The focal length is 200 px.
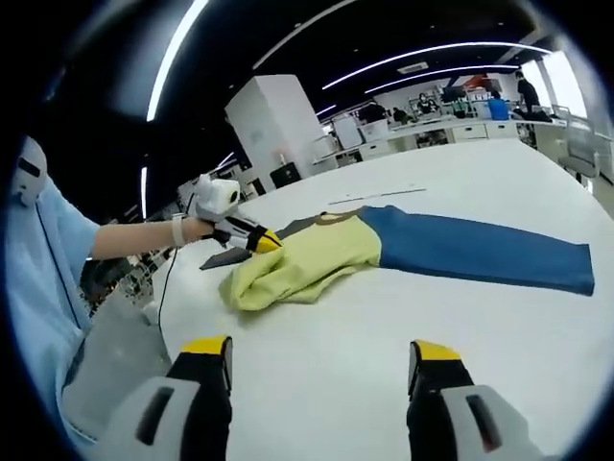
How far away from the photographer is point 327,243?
37.5 centimetres

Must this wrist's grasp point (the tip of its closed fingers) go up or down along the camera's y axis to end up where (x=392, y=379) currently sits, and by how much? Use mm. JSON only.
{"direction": "down", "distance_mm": 52}

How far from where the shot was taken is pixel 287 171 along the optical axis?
9.008 ft

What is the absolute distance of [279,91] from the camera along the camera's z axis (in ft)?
8.177

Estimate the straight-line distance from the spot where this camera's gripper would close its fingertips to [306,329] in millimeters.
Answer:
105

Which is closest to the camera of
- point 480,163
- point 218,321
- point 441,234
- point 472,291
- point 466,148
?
point 472,291

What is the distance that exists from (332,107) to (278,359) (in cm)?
633.6

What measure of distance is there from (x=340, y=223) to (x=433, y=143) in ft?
15.692

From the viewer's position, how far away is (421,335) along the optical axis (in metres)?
0.153

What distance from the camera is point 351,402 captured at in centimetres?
12.7

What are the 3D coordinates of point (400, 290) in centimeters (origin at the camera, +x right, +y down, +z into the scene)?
(9.3, 4.9, 21.1)

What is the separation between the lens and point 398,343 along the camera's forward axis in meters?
0.158

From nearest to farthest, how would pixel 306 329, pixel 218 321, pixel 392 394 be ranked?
pixel 392 394 → pixel 306 329 → pixel 218 321

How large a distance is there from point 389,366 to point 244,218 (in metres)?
0.356

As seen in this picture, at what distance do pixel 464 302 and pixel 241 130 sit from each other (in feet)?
12.348

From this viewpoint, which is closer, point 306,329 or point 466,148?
point 306,329

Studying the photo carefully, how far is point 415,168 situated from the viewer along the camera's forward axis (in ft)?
1.909

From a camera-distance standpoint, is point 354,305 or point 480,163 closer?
point 354,305

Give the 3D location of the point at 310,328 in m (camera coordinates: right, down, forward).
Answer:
(-0.009, 0.094, 0.221)

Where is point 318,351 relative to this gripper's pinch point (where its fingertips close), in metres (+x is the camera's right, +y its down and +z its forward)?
(-0.011, 0.052, 0.060)

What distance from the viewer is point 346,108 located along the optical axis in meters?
4.990

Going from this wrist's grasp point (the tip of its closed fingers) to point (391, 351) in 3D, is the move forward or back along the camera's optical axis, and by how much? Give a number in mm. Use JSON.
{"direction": "forward", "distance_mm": 27}

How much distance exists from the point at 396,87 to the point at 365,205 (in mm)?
6796

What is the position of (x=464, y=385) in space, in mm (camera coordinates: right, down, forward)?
(59, 55, 50)

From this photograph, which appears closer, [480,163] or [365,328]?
[365,328]

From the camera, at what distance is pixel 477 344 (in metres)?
0.114

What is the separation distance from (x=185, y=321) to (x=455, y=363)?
0.473 m
